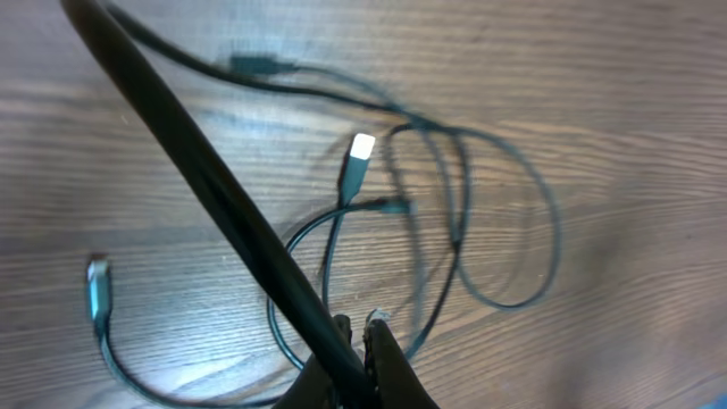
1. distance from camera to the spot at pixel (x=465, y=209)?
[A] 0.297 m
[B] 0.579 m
A
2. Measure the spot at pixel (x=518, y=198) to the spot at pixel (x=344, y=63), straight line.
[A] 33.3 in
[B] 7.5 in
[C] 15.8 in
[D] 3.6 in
B
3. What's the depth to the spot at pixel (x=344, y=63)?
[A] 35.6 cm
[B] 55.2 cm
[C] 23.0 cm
C
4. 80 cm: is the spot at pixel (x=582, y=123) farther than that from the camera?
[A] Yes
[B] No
B
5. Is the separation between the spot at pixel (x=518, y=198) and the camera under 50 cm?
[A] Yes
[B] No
A
